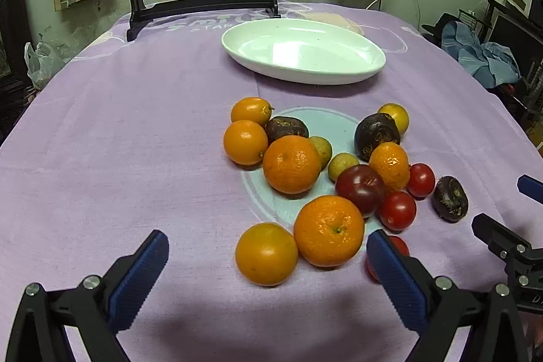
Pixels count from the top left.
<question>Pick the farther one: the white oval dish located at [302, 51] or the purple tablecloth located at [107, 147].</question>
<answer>Looks like the white oval dish.</answer>
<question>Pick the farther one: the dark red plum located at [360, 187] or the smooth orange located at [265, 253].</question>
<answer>Looks like the dark red plum.</answer>
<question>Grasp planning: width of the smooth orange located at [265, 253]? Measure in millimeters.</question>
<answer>Around 36 mm across.</answer>
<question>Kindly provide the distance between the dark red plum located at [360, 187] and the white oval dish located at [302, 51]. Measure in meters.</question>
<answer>My estimate is 0.288 m.</answer>
